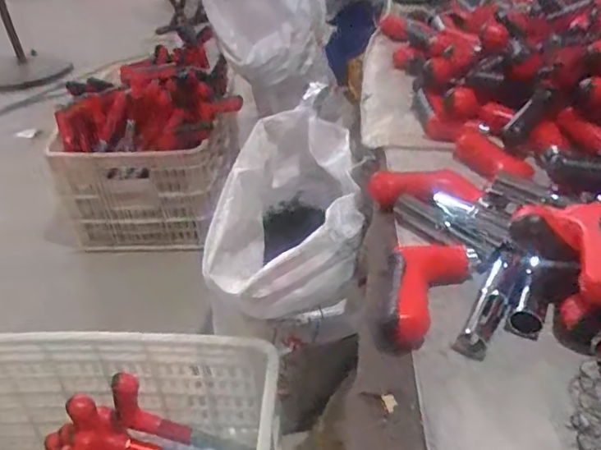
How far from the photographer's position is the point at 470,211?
592 mm

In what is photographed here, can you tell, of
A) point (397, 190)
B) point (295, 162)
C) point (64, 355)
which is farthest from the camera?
point (295, 162)

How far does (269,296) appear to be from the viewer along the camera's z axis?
837 millimetres

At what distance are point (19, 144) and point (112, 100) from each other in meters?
0.81

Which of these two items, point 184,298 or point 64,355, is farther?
point 184,298

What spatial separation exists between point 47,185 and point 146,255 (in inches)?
12.59

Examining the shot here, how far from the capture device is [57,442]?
91.9 cm

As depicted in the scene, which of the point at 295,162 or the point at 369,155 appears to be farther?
the point at 295,162

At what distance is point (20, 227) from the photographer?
1.50m

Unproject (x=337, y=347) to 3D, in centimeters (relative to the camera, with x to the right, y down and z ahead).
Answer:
(6.2, 20.9, 91.7)

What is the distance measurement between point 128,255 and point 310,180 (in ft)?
2.28

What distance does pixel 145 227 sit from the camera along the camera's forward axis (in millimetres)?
1462

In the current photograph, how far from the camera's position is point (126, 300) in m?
1.64

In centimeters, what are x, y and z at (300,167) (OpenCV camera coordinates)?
(0.1, -11.6, 107.7)

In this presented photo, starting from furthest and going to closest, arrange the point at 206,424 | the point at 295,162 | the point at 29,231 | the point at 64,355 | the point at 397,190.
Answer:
1. the point at 29,231
2. the point at 295,162
3. the point at 206,424
4. the point at 64,355
5. the point at 397,190

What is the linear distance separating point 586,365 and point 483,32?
56.8 centimetres

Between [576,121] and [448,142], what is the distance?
16.3cm

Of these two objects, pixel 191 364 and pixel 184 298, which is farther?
pixel 184 298

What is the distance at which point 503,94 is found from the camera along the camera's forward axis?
716 mm

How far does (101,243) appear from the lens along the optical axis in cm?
148.3

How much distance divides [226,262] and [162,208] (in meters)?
0.55

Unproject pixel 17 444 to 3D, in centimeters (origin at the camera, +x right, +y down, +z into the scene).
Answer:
(-51.8, 40.2, 98.6)

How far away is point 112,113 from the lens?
1.39 m
